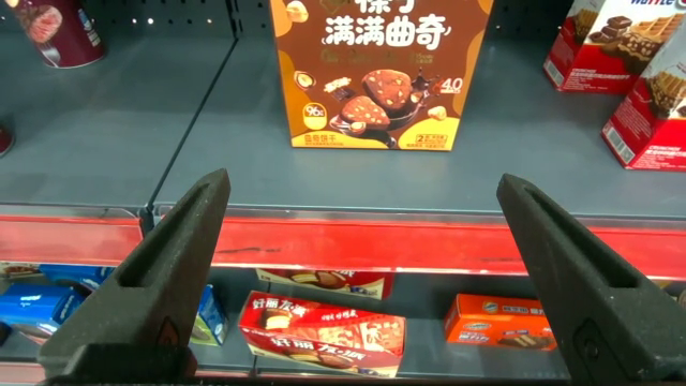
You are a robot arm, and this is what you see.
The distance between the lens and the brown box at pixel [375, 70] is 9.7in.
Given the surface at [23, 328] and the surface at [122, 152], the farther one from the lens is the surface at [23, 328].
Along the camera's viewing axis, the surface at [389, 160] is 11.5in out.
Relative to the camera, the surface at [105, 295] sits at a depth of 2.8in.
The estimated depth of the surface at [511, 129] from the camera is 12.6in.
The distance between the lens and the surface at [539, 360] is 22.9in.
